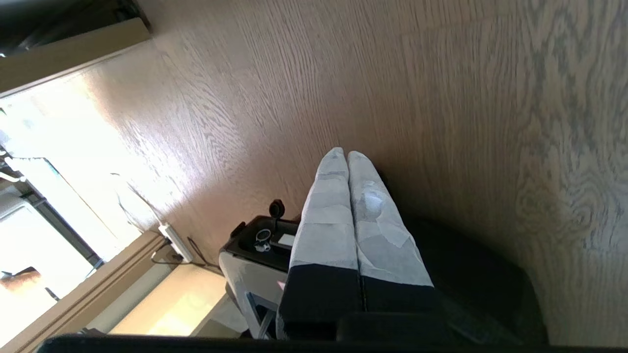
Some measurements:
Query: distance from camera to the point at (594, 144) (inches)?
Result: The point at (594, 144) sits about 13.9 in away.
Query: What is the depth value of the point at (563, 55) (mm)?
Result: Around 322 mm.
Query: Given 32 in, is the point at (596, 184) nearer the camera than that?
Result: yes
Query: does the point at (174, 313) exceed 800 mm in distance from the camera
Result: yes
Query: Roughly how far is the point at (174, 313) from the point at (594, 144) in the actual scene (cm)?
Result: I'd say 140.8 cm.
